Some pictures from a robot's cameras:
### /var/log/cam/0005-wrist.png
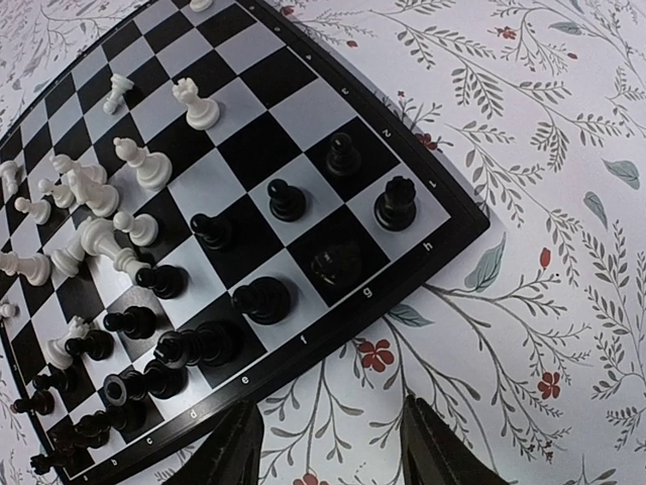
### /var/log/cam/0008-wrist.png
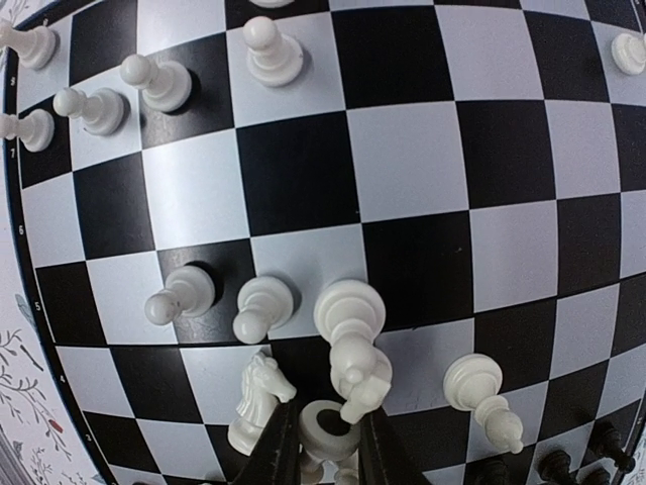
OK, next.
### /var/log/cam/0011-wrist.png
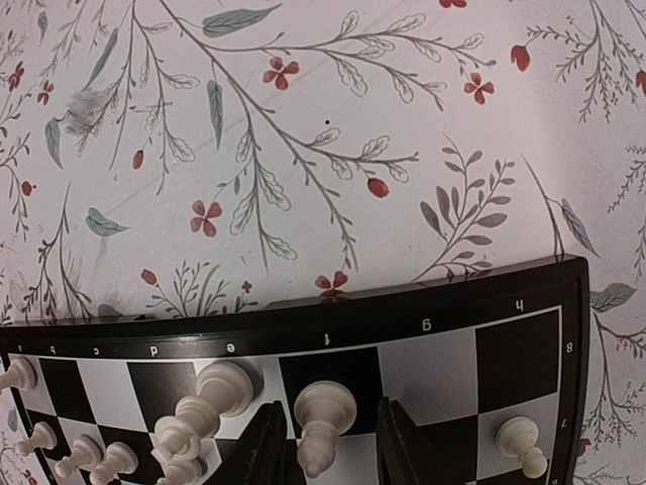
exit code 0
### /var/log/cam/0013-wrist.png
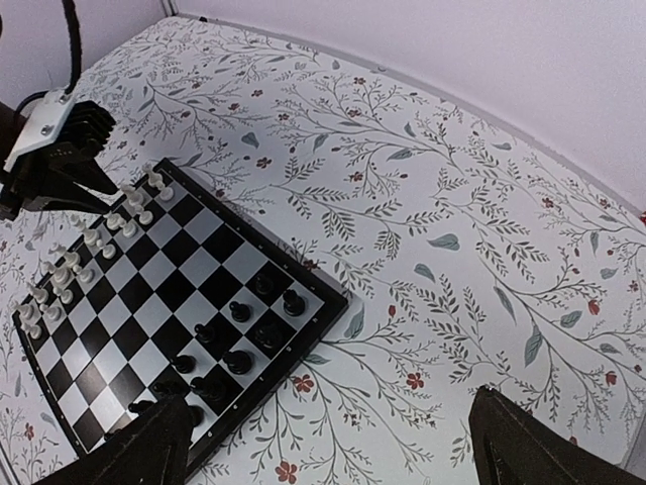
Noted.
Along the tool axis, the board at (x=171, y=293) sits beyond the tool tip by 18 cm.
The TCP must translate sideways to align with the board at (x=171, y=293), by 14 cm left.
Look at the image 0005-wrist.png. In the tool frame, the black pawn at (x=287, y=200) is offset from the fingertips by 2 cm left, 4 cm up and 7 cm forward.
